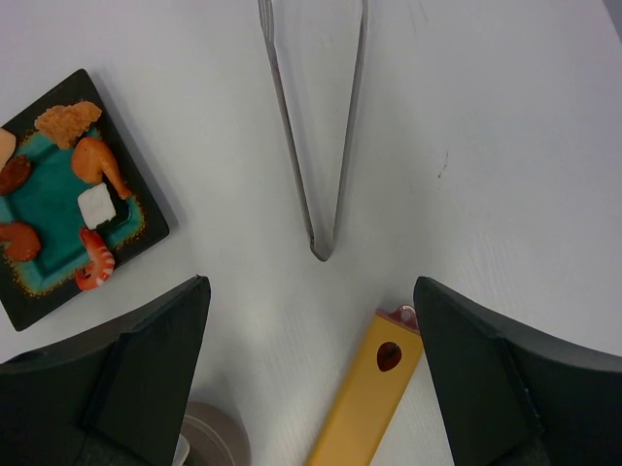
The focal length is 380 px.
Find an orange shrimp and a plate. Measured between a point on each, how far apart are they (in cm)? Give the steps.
Orange shrimp: at (98, 271), depth ≈ 36.9 cm
Plate: at (35, 286), depth ≈ 40.8 cm
Gap in the image plane ≈ 9.4 cm
Depth gap = 40.8 - 36.9 = 3.9 cm
Total distance = sqrt(gap in the image plane^2 + depth gap^2) = sqrt(9.4^2 + 3.9^2) = 10.2 cm
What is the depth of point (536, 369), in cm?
6.8
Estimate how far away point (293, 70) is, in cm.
37.4
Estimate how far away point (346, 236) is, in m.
0.361
